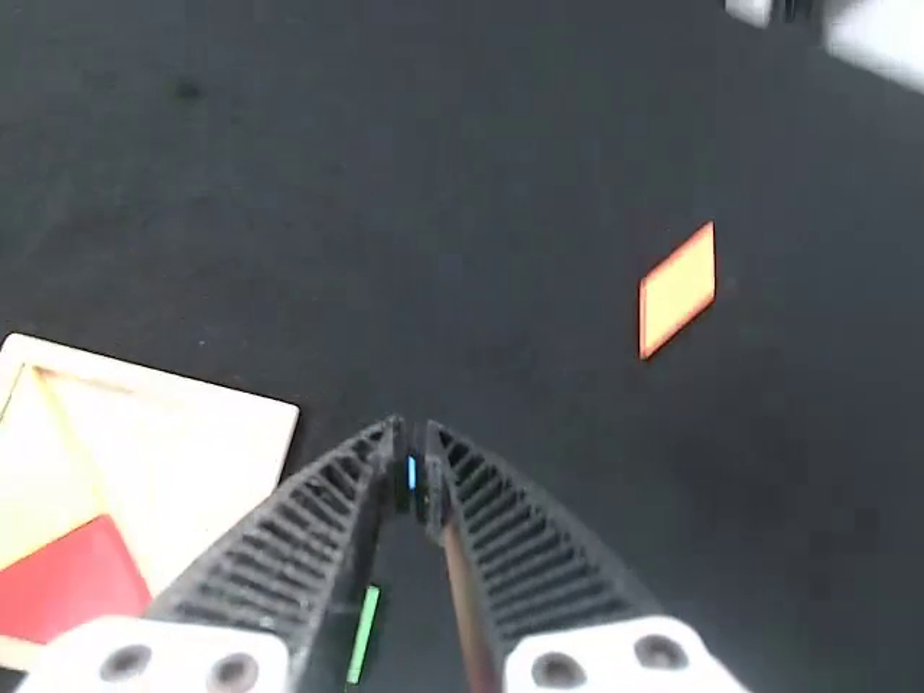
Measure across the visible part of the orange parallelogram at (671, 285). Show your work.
Real size ≈ 3.0 cm
Endpoints: (656, 267), (698, 315)
Apparent size = √((698 − 656)² + (315 − 267)²) = 64 px
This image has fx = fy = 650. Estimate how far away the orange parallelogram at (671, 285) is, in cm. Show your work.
Depth = focal length × real size ÷ apparent size = 650 × 3.0 ÷ 64 = 30.5 cm
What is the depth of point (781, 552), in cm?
29.4
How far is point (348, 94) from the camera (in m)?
0.312
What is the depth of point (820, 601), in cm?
29.2
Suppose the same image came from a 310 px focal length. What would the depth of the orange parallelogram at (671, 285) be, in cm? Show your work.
Depth = focal length × real size ÷ apparent size = 310 × 3.0 ÷ 64 = 14.5 cm
